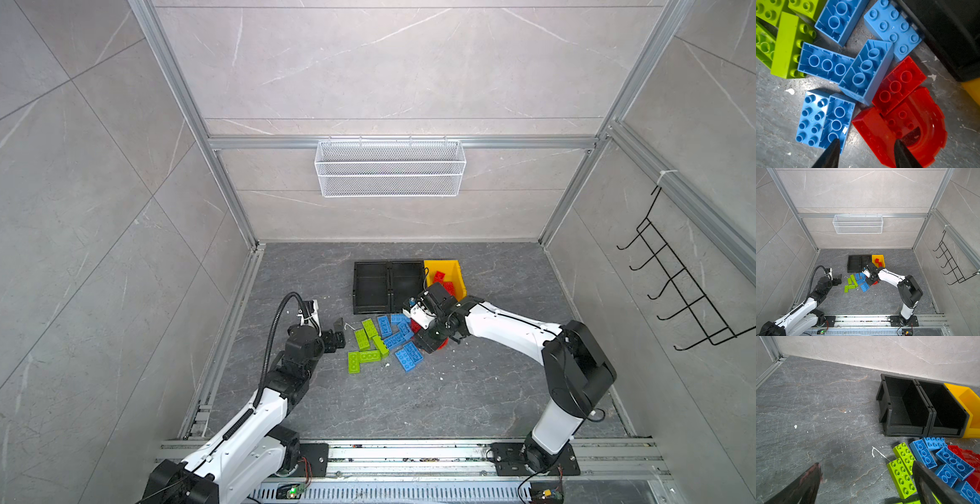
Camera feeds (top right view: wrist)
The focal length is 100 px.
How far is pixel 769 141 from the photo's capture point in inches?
5.94

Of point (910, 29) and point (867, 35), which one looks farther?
point (867, 35)

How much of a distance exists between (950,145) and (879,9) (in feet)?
0.624

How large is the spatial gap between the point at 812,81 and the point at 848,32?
0.263ft

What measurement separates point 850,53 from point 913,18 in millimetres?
80

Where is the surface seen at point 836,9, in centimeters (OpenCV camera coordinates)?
(-3.4, -7.7, 11.2)

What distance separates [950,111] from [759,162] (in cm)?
29.4

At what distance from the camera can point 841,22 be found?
0.118 metres

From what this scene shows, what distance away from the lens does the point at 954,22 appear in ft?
0.284

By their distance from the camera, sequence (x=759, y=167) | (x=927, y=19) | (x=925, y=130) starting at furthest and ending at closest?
1. (x=759, y=167)
2. (x=925, y=130)
3. (x=927, y=19)

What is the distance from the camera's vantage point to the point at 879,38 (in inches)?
4.78

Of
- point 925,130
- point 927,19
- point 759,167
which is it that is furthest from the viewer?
point 759,167

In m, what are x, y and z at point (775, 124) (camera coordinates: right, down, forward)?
(-0.139, 0.056, 0.148)

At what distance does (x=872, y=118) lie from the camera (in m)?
0.109

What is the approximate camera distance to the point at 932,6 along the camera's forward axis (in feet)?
0.291

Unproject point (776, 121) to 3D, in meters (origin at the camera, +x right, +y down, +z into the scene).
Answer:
(-0.137, 0.053, 0.148)

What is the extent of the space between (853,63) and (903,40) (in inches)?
2.44

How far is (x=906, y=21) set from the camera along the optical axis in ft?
0.357

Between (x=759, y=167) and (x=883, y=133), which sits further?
(x=759, y=167)

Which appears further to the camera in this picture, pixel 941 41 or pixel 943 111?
pixel 943 111

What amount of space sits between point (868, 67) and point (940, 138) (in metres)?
0.119

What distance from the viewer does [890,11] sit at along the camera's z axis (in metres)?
0.111

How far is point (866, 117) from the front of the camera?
107mm
